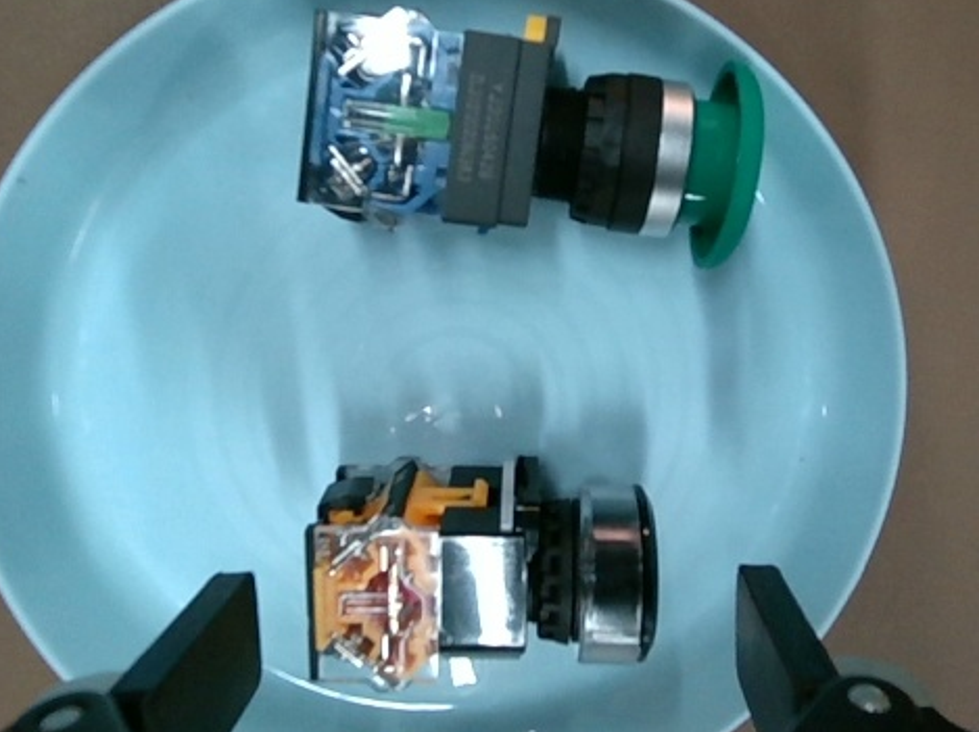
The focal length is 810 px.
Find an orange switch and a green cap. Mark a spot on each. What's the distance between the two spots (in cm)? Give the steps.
Orange switch: at (485, 574), depth ≈ 15.4 cm
Green cap: at (727, 163), depth ≈ 14.3 cm
Gap across the image ≈ 8.8 cm
Depth gap = 15.4 − 14.3 = 1.1 cm
Total distance = √(gap across the image² + depth gap²) = √(8.8² + 1.1²) = 8.9 cm
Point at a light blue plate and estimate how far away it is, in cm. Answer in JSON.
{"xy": [90, 188], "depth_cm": 15.5}
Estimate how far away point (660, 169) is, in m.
0.141
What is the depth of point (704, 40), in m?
0.149
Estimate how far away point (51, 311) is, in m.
0.160
